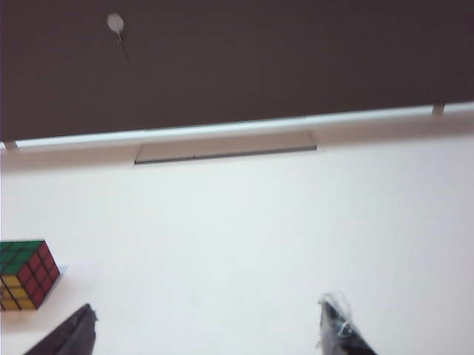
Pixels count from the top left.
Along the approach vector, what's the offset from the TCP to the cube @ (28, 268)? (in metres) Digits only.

0.200

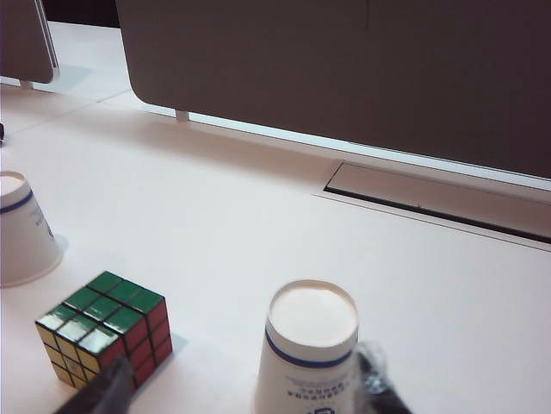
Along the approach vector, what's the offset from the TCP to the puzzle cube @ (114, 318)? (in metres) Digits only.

0.113

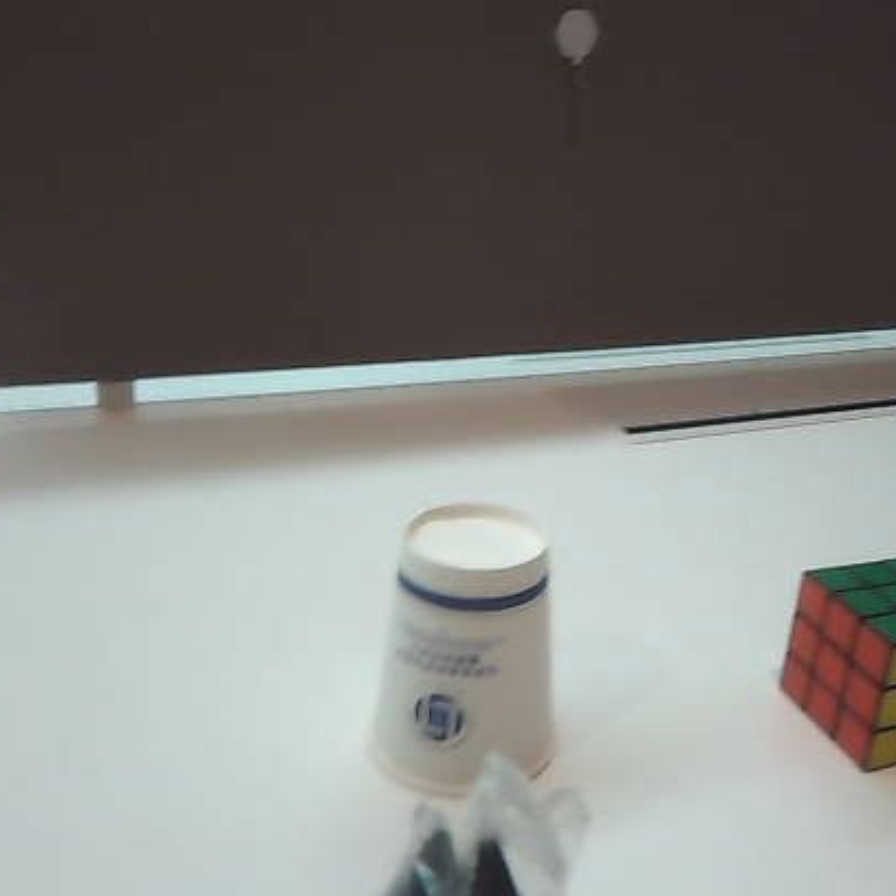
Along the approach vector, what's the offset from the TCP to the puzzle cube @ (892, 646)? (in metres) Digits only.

0.221

